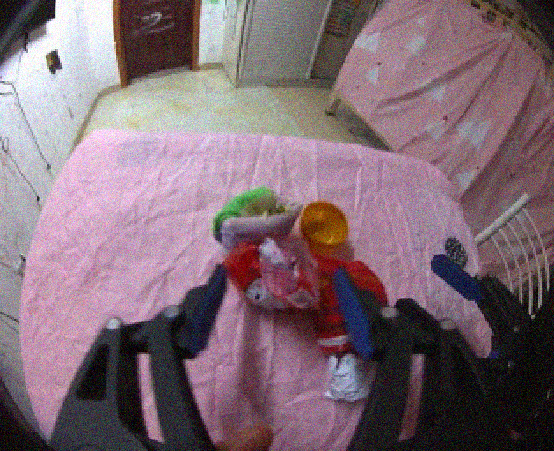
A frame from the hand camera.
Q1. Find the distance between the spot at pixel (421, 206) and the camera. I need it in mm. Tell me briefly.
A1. Depth: 236 millimetres.

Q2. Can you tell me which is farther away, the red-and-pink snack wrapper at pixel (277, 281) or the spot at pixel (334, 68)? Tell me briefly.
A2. The spot at pixel (334, 68), by depth.

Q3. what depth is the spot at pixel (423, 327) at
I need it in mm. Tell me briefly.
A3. The spot at pixel (423, 327) sits about 66 millimetres away.

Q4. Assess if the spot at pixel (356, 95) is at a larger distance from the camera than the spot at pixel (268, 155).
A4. yes

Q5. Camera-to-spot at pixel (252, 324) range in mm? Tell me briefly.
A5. Close to 134 millimetres.

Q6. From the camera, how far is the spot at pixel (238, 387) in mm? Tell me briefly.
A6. It's 108 millimetres away.

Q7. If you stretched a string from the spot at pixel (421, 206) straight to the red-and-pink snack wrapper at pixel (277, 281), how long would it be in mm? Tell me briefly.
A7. Approximately 230 millimetres.

